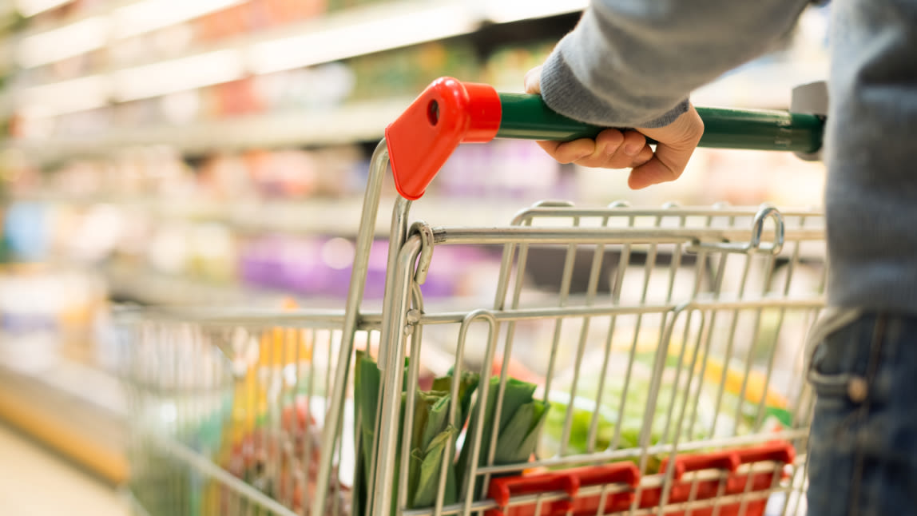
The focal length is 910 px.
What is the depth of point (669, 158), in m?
0.747
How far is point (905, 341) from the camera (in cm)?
53.1
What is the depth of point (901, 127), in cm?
53.0
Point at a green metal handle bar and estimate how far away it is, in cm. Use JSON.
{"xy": [539, 121], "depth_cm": 65.8}
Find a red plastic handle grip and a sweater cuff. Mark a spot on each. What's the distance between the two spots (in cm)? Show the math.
Red plastic handle grip: at (439, 130), depth ≈ 63.3 cm
Sweater cuff: at (590, 104), depth ≈ 64.0 cm
Difference across the image ≈ 10.8 cm
Depth difference = 64.0 - 63.3 = 0.7 cm
Total distance = √(difference across the image² + depth difference²) = √(10.8² + 0.7²) = 10.8 cm
